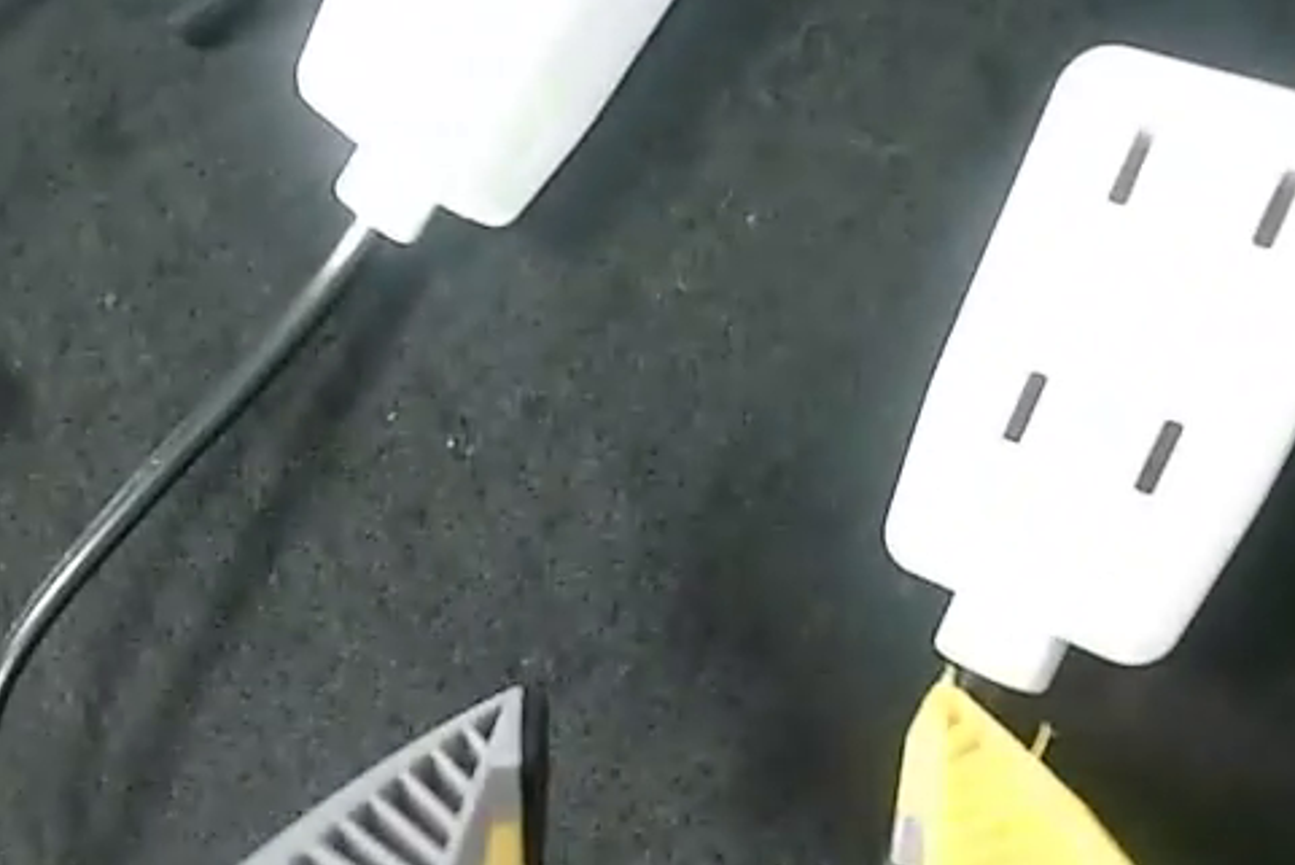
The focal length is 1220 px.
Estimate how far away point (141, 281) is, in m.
0.170
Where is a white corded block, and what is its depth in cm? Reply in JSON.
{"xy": [504, 28], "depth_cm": 13.0}
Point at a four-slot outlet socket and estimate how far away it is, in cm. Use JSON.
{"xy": [1150, 351], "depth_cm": 10.5}
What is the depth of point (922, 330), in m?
0.132
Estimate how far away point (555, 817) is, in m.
0.149
